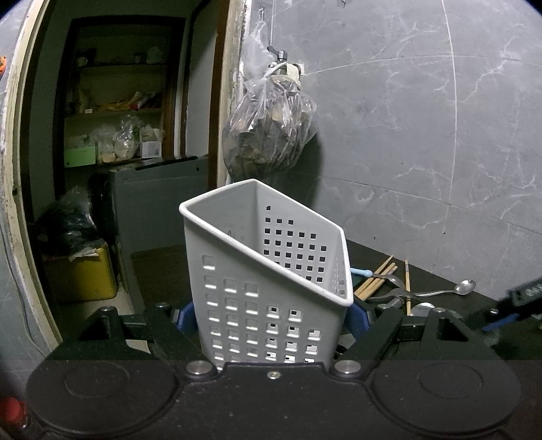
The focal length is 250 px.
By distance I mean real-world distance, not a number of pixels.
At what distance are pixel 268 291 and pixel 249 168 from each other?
45.7cm

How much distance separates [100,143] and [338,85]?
173.5 cm

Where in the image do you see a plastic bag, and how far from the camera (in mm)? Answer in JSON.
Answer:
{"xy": [267, 135], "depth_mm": 521}

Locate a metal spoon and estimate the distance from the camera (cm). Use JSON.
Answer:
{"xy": [464, 287], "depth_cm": 35.5}

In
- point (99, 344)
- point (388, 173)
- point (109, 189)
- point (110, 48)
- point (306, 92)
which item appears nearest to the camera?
point (99, 344)

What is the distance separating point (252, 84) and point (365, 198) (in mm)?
380

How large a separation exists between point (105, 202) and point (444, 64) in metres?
1.68

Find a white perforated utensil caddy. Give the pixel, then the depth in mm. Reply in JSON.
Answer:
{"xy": [267, 270], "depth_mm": 109}

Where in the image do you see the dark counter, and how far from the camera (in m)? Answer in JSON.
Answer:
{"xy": [159, 270], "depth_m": 0.409}

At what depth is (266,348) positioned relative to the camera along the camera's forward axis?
12.2cm

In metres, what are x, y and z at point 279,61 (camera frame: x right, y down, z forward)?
(0.017, -0.495, 0.603)

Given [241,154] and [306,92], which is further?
[306,92]

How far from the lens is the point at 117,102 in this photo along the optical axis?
1437 mm

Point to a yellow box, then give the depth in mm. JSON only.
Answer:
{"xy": [81, 274], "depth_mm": 1241}

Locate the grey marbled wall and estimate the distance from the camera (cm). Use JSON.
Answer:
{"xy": [423, 135], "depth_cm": 41.5}

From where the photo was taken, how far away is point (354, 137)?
556mm

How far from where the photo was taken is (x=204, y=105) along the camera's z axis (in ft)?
4.25

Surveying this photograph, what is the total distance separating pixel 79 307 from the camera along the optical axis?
122.0 centimetres

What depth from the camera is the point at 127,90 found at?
1.45 m

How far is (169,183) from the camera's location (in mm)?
1036

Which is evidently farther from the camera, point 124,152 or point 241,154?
point 124,152

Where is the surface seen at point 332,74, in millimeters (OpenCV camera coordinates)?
(155, -423, 561)

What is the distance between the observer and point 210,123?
82.7 centimetres
